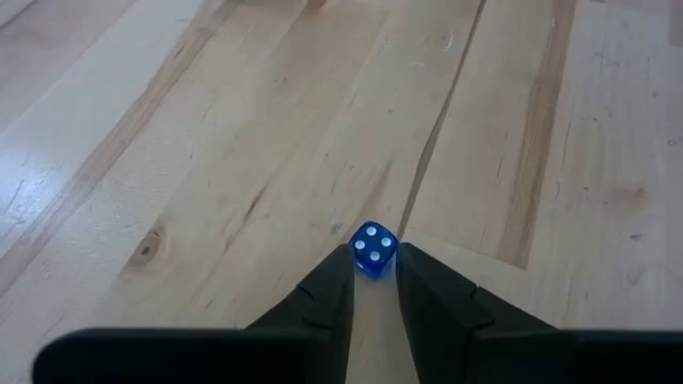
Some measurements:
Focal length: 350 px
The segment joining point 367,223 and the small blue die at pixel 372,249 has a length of 0.9 cm.
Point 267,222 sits 12.9 cm from the camera.
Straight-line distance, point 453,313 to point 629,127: 13.7 cm.
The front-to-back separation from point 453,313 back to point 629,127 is 7.9 cm.
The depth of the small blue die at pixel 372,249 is 11.3 cm.
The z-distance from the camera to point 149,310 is 11.5 cm.
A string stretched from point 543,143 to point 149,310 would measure 16.1 cm.
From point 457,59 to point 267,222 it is 11.6 cm.
